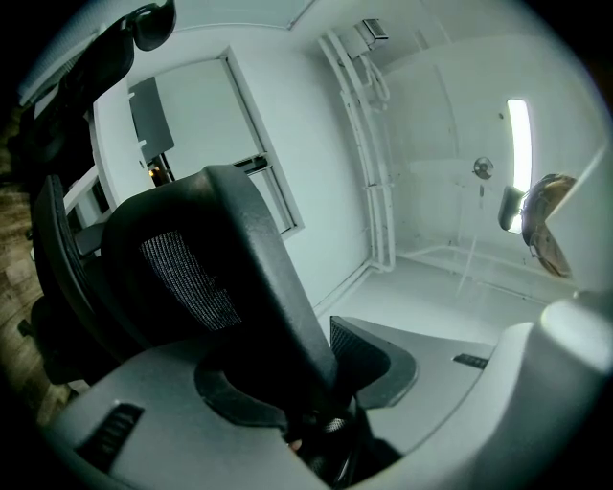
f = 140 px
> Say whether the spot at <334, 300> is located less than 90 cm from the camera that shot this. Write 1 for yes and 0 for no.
0
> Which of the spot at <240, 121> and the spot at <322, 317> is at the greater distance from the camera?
spot at <322, 317>
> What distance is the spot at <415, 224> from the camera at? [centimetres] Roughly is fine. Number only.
206
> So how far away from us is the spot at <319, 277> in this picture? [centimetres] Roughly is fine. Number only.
173
